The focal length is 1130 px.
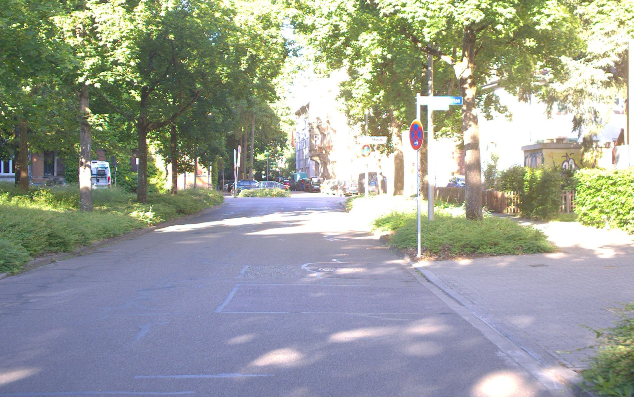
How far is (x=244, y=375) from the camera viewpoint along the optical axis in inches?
351

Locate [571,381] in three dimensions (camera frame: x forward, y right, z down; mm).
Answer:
(8600, 1953, 1412)

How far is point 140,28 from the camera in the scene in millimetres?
31711

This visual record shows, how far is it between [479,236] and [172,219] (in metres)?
20.1

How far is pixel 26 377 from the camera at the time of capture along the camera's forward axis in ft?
29.2

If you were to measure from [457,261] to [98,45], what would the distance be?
17096 millimetres

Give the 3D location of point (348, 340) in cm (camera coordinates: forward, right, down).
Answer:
(1090, 33, 140)

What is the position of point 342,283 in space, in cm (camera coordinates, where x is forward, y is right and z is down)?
(1707, 42, 133)

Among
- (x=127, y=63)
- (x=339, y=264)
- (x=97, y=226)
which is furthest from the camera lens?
(x=127, y=63)

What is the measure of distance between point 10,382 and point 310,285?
329 inches

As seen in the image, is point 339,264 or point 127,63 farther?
point 127,63

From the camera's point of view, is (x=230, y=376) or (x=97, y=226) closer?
(x=230, y=376)

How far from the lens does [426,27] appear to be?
75.8 feet

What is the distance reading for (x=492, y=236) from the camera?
2221 cm

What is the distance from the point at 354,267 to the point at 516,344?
9.60 metres

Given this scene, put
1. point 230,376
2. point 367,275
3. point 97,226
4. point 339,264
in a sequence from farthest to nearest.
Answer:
point 97,226 > point 339,264 > point 367,275 > point 230,376

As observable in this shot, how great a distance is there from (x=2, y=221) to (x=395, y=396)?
15.6 meters

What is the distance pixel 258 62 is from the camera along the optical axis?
4719cm

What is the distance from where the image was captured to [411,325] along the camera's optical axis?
39.4 feet

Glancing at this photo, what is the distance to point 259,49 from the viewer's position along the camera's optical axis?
40574mm

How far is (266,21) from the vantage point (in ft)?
134

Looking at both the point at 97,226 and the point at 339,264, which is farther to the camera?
the point at 97,226

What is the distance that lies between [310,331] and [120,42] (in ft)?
77.6
